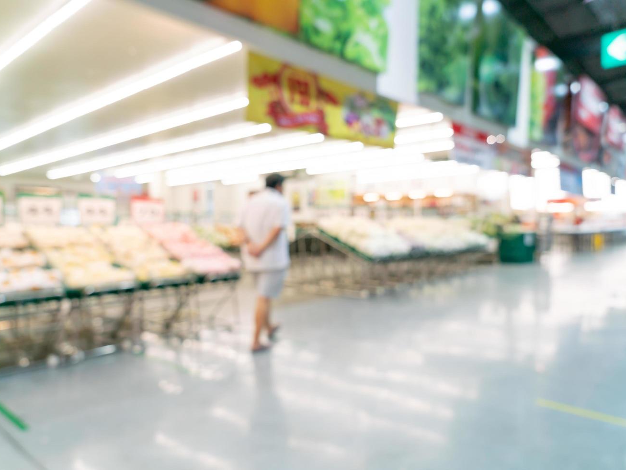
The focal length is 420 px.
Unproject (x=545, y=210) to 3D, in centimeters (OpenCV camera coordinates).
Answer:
(810, -86, 1479)

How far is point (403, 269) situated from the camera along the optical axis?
1033 centimetres

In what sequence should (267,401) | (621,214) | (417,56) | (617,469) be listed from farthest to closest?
(621,214) > (417,56) > (267,401) > (617,469)

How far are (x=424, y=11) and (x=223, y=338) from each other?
597 cm

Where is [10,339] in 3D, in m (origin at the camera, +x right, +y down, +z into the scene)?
(-3.28, 1.13, 4.53)

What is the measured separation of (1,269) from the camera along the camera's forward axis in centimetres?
364

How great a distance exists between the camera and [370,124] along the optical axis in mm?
5965

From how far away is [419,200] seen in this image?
1673 centimetres

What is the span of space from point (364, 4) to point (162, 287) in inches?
172

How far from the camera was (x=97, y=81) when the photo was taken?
7446mm

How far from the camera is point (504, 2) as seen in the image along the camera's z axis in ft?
30.6

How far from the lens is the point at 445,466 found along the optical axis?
2.11m

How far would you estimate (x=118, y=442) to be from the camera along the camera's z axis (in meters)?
2.35

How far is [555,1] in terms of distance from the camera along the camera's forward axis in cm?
720

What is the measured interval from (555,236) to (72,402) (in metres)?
22.1

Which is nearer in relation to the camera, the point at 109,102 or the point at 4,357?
the point at 4,357

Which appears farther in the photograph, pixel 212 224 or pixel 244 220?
pixel 212 224

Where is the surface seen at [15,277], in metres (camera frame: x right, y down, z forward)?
(-2.49, 0.36, 3.50)

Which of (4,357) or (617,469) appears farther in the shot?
(4,357)

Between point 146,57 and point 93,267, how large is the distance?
3875mm

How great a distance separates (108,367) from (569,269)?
11373 mm

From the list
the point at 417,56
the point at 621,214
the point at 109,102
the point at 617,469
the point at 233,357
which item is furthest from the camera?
the point at 621,214

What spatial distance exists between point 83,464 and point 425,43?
23.5 ft
